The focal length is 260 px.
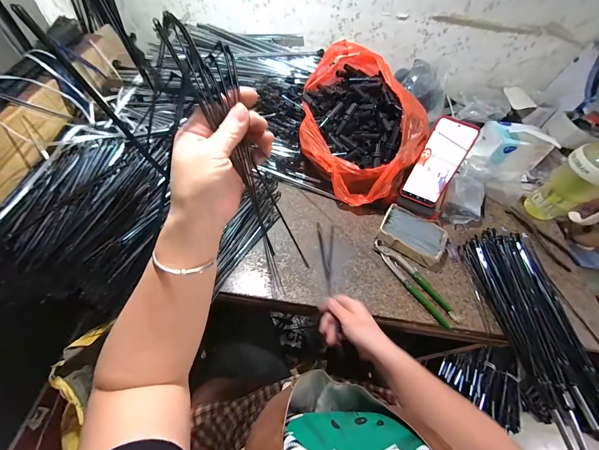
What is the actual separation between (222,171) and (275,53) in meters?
0.623

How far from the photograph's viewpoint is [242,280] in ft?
1.553

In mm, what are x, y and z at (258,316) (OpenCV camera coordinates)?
(-96, 216, 608)

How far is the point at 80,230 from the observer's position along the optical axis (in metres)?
0.442

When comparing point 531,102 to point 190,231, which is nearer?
point 190,231

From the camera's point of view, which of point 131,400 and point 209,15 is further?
point 209,15

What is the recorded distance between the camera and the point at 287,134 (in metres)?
0.589

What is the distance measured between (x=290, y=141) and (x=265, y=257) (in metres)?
0.277

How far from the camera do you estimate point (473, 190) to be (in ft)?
1.928

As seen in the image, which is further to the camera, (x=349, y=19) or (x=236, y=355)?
(x=349, y=19)

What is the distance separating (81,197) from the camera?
0.466 m

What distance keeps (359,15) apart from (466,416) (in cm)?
83.6

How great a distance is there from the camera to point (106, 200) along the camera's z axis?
46.4 cm

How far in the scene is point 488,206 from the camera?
64.7 cm

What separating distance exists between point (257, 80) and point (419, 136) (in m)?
0.372

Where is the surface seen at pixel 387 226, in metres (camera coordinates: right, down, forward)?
(0.182, 0.004, 0.529)

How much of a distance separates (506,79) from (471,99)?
133mm

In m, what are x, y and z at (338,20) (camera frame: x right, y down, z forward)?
(0.100, -0.528, 0.662)

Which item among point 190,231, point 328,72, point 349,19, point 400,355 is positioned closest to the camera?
point 190,231

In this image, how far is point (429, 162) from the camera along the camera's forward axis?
0.507 m

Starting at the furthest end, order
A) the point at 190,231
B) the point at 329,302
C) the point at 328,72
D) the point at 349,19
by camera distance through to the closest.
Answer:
the point at 349,19 > the point at 328,72 > the point at 329,302 > the point at 190,231

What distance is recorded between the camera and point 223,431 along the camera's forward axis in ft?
1.364

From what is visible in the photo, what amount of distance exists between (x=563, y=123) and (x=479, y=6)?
1.148 feet
